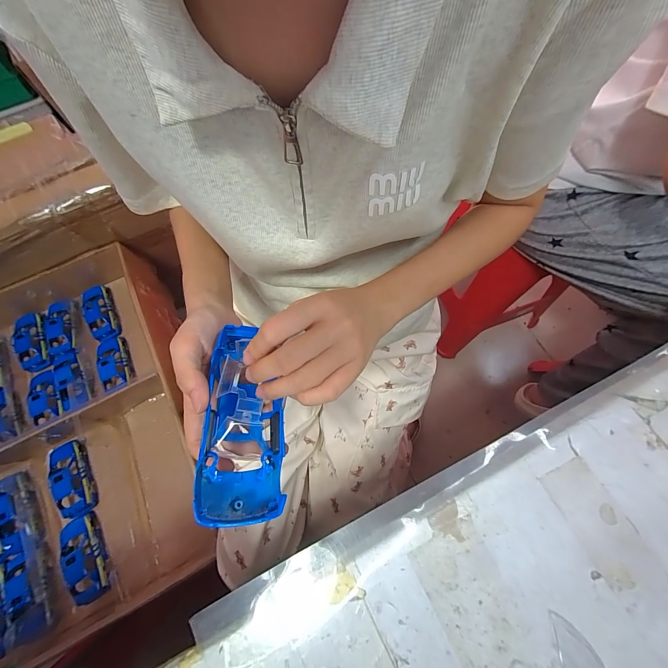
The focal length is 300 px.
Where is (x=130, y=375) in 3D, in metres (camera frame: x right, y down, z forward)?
(-0.412, 0.084, 0.599)

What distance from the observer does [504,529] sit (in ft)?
0.712

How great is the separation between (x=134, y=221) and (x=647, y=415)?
31.22 inches

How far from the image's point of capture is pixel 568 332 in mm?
1033

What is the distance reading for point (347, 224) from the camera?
249 millimetres

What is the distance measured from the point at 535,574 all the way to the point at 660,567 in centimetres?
8.4

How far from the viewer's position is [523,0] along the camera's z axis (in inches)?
5.72

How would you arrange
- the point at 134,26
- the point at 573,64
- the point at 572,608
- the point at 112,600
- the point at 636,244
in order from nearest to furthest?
1. the point at 134,26
2. the point at 573,64
3. the point at 572,608
4. the point at 636,244
5. the point at 112,600

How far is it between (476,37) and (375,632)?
1.156 feet

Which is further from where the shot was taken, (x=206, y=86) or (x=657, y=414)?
(x=657, y=414)

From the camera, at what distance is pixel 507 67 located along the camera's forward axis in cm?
16.9

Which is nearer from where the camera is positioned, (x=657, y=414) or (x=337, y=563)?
(x=337, y=563)

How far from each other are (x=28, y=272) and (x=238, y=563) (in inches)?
25.91

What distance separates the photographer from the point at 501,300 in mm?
718

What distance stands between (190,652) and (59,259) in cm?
71.0

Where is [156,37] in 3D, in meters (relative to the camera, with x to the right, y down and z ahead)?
(-0.089, -0.147, 0.147)

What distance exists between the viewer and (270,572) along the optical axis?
0.215 m

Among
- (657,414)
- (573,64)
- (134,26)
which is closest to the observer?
(134,26)

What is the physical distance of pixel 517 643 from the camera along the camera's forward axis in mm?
195

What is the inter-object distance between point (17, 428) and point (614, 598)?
2.841 ft

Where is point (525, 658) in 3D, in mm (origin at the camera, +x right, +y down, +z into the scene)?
(122, 207, 193)

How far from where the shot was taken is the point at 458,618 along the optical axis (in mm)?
200
